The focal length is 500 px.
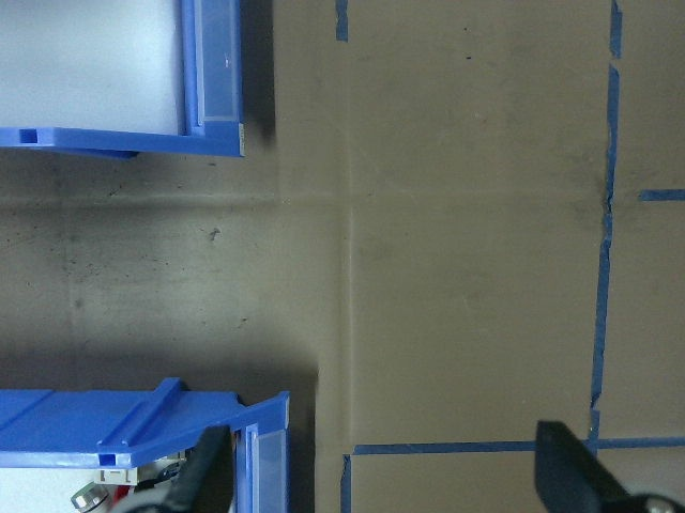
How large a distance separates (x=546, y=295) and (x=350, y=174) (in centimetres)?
21.0

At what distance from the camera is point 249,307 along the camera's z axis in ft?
1.47

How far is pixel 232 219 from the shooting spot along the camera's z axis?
0.44 m

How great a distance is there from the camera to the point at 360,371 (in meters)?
0.46

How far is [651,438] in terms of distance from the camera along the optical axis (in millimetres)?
475

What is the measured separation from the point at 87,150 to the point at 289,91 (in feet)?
0.56

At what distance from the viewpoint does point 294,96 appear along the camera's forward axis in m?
0.43

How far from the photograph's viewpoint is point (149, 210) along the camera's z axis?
1.430ft

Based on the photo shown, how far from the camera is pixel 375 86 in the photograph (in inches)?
16.77

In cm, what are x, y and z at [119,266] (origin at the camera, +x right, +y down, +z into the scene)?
(-20.3, 1.0, 44.2)

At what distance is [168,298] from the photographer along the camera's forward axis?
447mm

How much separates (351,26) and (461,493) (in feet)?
1.45

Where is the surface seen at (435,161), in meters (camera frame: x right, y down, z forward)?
(0.078, -0.083, 0.436)

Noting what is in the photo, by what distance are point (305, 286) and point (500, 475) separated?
26.2 cm

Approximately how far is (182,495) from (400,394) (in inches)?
14.63

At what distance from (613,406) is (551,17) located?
360 mm

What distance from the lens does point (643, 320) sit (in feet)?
1.50

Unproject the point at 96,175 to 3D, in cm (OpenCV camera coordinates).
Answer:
(-21.8, -7.0, 43.1)
